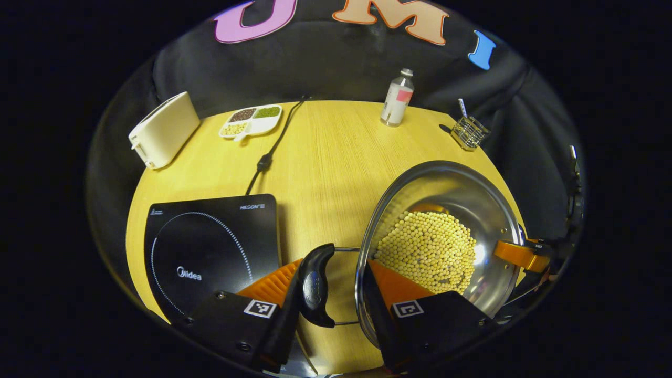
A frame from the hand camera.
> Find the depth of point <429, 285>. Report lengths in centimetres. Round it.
16 cm.
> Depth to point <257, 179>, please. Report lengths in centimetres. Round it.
25 cm.
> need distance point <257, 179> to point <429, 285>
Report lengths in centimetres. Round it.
31 cm.
